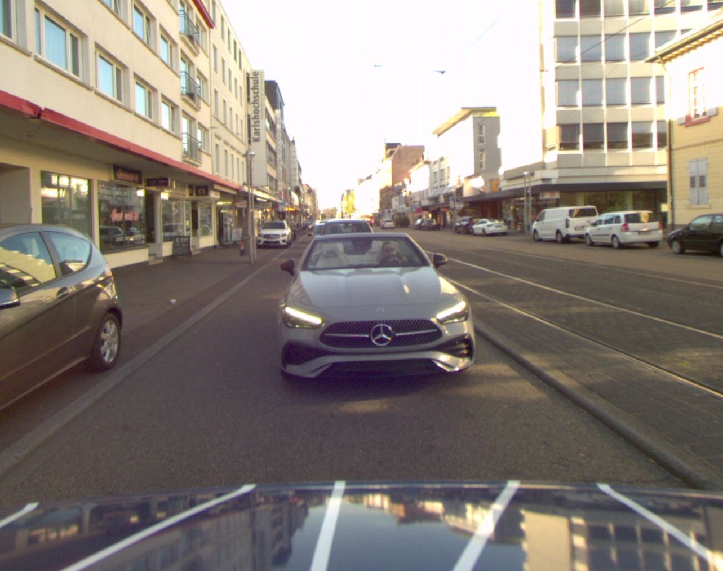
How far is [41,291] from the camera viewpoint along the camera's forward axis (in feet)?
14.5

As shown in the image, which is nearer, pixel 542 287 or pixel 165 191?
pixel 542 287

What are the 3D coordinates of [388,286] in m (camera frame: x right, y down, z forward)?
(0.26, -0.01, 5.42)

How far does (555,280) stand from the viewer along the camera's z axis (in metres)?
12.2

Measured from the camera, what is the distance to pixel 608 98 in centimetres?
3655

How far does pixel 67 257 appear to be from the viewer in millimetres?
4952

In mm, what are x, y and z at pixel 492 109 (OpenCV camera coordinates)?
(15743, -21605, 60969)

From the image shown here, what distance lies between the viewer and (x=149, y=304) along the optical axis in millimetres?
10667

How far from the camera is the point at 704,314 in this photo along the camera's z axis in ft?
26.5

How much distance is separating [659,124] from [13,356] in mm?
42441

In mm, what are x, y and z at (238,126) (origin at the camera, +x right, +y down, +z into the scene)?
(-9410, -12068, 37198)

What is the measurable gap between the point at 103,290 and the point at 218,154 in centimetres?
2709

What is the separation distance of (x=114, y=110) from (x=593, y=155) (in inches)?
1307

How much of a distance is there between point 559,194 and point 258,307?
3130 centimetres

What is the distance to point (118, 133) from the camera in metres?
15.3

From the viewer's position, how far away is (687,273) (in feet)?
46.7

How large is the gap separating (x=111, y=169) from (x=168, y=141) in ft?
20.5

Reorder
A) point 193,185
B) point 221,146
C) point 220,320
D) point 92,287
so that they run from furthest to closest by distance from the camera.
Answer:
1. point 221,146
2. point 193,185
3. point 220,320
4. point 92,287

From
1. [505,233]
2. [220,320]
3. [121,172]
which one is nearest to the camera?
[220,320]

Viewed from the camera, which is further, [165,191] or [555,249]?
[555,249]

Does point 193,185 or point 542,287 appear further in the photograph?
point 193,185

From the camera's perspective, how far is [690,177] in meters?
23.7

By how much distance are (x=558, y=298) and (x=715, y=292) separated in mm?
3074
